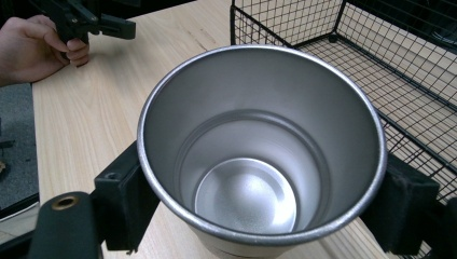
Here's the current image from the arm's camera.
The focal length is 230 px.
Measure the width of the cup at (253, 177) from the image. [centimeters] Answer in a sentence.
It measures about 6.7 cm.
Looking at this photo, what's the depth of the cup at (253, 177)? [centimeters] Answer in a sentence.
The cup at (253, 177) sits about 12.8 cm away.
